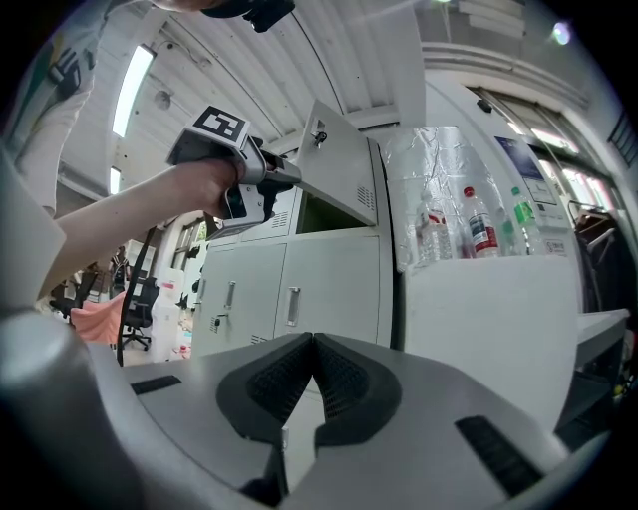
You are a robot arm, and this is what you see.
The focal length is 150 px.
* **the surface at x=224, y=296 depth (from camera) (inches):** 22.3
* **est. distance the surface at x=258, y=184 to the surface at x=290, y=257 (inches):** 11.9
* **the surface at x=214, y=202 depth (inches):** 5.9
